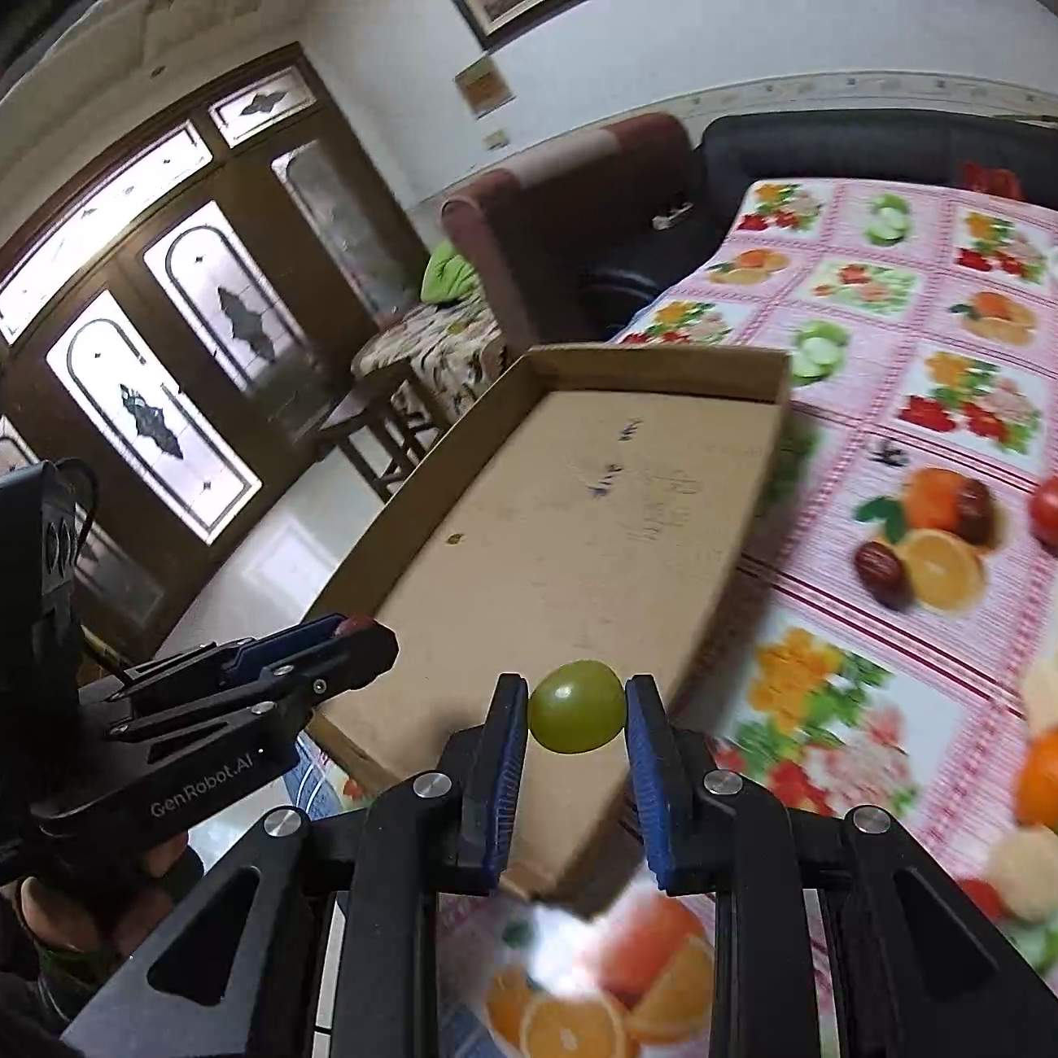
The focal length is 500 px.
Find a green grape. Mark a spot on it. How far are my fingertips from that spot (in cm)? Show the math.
Where the fingertips would meet: at (576, 698), depth ~ 12.9 cm
Green grape: at (579, 703), depth ~ 11.0 cm
Ahead = object depth - fingertip depth = 11.0 - 12.9 = -1.9 cm
Right of the fingertips ~ 0.1 cm
Down from the fingertips ~ -0.4 cm
Total distance = sqrt(ahead**2 + right**2 + down**2) = sqrt((-1.9)**2 + 0.1**2 + (-0.4)**2) = 1.9 cm
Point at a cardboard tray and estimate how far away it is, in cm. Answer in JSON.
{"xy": [579, 516], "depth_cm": 28.0}
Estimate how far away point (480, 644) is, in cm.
24.9
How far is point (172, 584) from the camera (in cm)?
228.1
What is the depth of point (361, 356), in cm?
229.4
